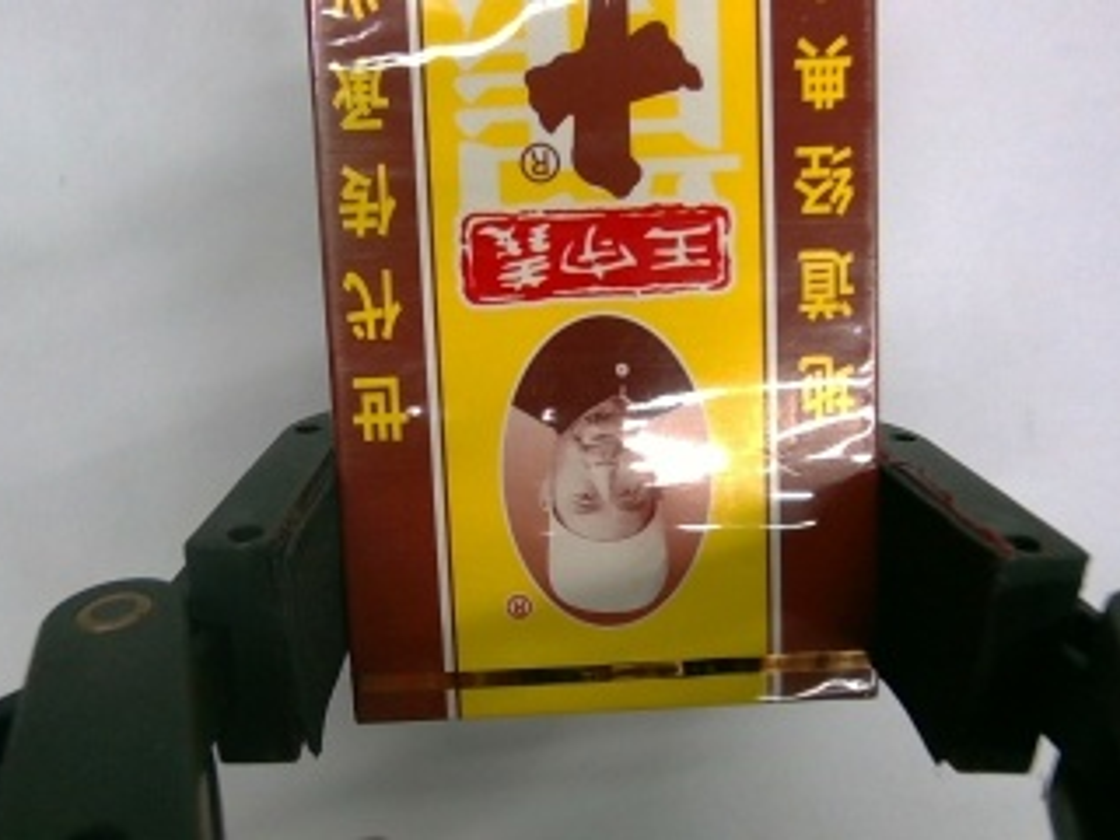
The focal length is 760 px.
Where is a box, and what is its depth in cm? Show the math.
Position in the image: (603, 351)
Opposite edges: (330, 360), (873, 360)
Apparent size = 873 - 330 = 543 px
Actual size ≈ 5.6 cm
Distance from the camera = focal length * actual size / apparent size = 760 * 5.6 / 543 = 7.8 cm
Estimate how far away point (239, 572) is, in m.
0.07
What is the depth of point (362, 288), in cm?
7.8
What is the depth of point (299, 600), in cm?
7.0
